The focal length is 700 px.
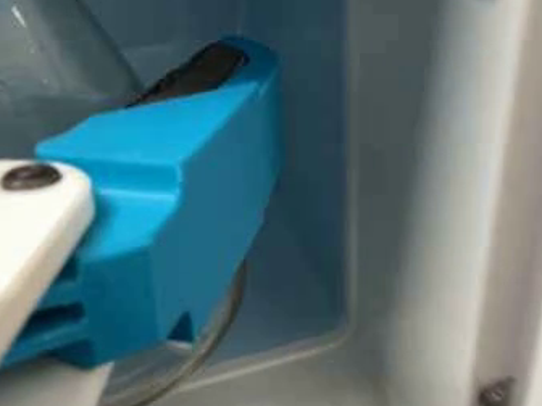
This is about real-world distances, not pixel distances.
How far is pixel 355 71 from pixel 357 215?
0.159 feet

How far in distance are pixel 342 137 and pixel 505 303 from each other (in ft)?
0.258

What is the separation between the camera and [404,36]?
0.168 metres

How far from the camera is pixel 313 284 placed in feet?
0.912

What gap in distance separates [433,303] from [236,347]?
0.336 feet

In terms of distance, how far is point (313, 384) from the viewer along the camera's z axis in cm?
25.3

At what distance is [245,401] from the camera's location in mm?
250

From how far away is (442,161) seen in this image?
6.48 inches

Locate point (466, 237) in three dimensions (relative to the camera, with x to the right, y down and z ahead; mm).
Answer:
(46, 8, 162)

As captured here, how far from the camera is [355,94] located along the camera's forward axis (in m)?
0.203

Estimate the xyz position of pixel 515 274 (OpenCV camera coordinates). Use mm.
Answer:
(57, 17, 160)

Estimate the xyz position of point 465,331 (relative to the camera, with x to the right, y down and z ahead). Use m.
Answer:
(0.049, 0.033, 0.174)

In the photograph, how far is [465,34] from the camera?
5.64 inches

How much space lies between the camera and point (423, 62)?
161mm

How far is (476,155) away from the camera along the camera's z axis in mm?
150
